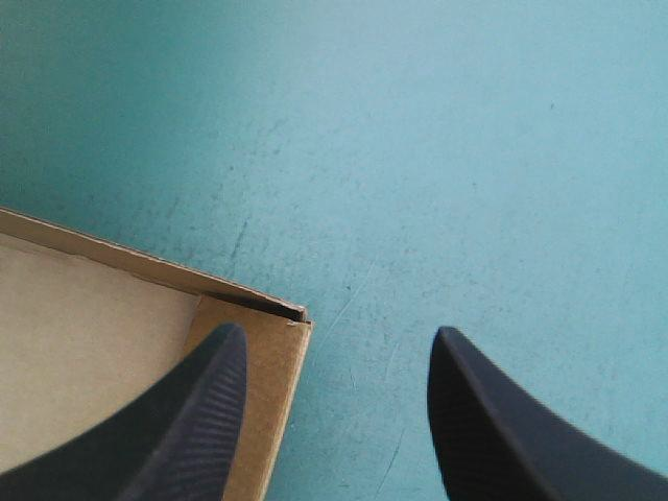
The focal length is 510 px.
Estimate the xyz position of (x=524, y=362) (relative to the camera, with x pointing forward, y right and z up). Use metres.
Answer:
(0.352, 0.130, -0.093)

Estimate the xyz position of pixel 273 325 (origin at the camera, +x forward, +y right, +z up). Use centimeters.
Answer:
(24.2, -2.8, -4.7)

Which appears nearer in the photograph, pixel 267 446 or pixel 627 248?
pixel 267 446

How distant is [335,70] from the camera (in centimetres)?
36.7

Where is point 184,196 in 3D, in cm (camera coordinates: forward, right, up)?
(33.8, -9.7, 1.9)

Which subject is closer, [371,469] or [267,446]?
[267,446]

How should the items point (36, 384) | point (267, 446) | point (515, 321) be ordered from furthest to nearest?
point (515, 321) → point (36, 384) → point (267, 446)

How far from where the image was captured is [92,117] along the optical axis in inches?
13.31

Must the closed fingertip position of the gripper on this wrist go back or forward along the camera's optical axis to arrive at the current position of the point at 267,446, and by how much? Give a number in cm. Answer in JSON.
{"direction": "forward", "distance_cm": 9.8}

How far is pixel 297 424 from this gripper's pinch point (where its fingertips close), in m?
0.224

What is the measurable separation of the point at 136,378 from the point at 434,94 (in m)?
0.276

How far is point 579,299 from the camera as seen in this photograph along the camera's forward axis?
0.365 metres

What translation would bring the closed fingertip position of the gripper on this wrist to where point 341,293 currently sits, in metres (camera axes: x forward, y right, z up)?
(0.220, 0.005, -0.013)

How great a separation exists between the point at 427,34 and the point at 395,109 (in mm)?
64

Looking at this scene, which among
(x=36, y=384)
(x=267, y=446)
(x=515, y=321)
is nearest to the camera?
(x=267, y=446)

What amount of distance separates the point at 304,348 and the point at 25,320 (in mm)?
189

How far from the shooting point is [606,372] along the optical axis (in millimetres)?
358

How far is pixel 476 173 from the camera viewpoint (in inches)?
14.54

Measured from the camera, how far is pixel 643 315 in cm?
36.9

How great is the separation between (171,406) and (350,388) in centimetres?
26.4

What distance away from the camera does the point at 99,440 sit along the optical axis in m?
0.072

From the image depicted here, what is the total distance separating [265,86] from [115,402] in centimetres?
22.4

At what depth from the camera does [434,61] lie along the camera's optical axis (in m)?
0.379

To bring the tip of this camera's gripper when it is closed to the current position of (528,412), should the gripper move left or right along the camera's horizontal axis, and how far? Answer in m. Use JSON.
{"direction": "right", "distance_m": 0.030}

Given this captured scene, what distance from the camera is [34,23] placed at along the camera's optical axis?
34.2cm

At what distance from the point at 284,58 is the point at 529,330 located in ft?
0.832

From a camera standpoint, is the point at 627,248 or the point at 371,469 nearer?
the point at 371,469
